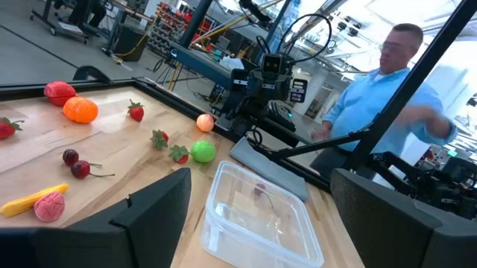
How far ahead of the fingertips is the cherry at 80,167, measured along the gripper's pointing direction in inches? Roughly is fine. 6
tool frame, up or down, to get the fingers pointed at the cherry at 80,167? down
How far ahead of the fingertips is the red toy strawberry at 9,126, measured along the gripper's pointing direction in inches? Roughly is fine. 7
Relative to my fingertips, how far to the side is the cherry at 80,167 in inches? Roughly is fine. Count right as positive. -8
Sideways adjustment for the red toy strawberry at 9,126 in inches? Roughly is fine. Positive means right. -12
